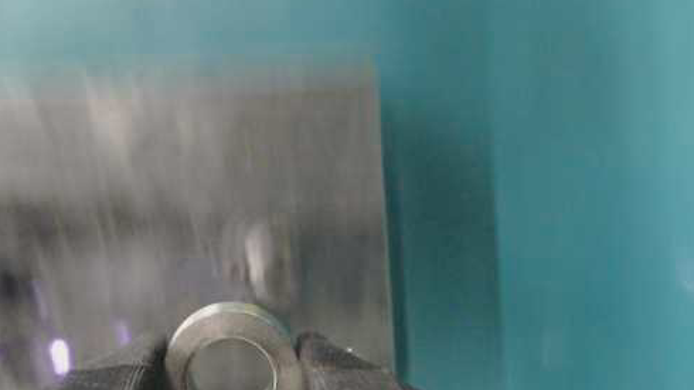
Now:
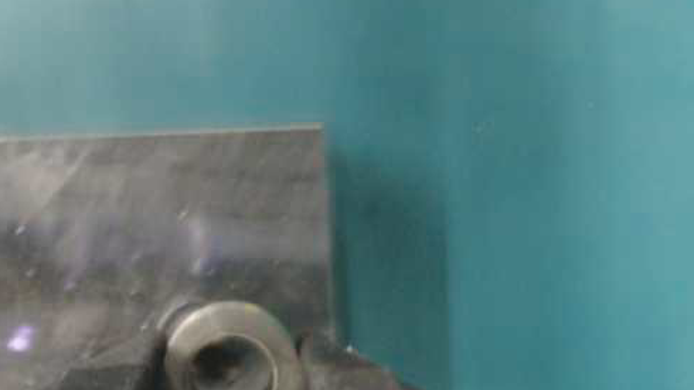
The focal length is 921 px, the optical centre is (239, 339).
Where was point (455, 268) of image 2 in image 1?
[498, 226]
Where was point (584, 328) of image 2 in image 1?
[621, 283]
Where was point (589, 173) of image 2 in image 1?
[623, 138]
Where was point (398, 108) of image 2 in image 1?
[444, 79]
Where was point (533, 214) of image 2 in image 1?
[570, 176]
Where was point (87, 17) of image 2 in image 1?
[164, 0]
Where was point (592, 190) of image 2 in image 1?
[626, 154]
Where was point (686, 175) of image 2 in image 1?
out of view
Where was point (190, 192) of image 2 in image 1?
[256, 146]
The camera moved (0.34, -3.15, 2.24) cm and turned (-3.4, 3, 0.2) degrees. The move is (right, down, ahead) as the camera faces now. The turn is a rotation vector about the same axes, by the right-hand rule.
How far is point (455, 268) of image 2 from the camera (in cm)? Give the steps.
Same point in image 1: (498, 226)
Lens distortion: small
Without the rotation = (498, 226) rotated by (3.4, -3, -0.2) degrees = (448, 171)
Disparity in y = 171 - 268 = -97 px
Pixels from centre = 171 - 339 = -168 px
Depth = (focal length * move down - pixels from centre * move ahead) / disparity = (921 * (-3.15) - (-168) * 2.24) / (-97) = (-2901.15 - (-376.32)) / (-97) = -2524.83 / (-97) = 26.0 cm
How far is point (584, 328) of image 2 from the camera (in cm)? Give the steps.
Same point in image 1: (621, 283)
Lens distortion: small
Without the rotation = (621, 283) rotated by (3.4, -3, -0.2) degrees = (567, 228)
Disparity in y = 228 - 328 = -100 px
Pixels from centre = 228 - 339 = -111 px
Depth = (focal length * move down - pixels from centre * move ahead) / disparity = (921 * (-3.15) - (-111) * 2.24) / (-100) = (-2901.15 - (-248.64)) / (-100) = -2652.51 / (-100) = 26.5 cm
